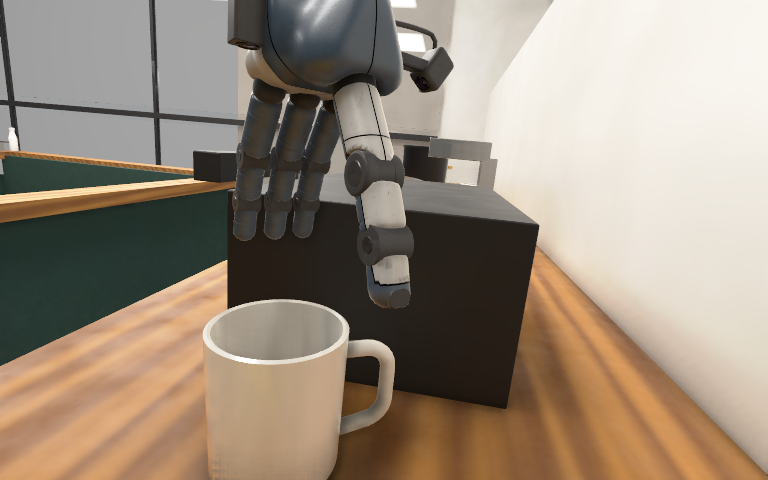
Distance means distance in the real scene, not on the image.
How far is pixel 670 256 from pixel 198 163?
0.53 metres

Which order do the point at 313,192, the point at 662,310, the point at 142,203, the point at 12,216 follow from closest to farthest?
the point at 313,192 < the point at 662,310 < the point at 12,216 < the point at 142,203

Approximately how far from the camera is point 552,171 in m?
1.00

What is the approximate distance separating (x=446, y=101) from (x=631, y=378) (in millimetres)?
3167

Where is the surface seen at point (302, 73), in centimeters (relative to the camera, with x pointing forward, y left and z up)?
(18.9, 3.9, 8.1)

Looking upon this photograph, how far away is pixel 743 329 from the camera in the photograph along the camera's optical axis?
0.34m

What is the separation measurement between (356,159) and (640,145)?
0.54m

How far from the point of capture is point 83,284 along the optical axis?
159.3 cm

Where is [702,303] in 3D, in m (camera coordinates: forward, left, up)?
(0.391, -0.320, -0.064)

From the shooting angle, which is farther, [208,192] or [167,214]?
[208,192]

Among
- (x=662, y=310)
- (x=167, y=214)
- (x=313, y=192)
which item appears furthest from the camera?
(x=167, y=214)

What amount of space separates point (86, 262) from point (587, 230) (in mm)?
1820

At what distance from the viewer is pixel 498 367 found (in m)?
0.34

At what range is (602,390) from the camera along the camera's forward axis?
39.4 centimetres

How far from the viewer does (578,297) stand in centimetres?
67.0

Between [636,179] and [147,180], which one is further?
[147,180]

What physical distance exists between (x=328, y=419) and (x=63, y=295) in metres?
1.76

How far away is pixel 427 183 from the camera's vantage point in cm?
63.7

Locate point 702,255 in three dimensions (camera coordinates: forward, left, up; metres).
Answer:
(0.400, -0.327, -0.016)

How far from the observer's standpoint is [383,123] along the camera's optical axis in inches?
7.37

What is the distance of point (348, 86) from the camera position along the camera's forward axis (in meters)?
0.19

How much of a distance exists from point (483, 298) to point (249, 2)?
0.26 m

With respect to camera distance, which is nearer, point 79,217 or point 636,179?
point 636,179
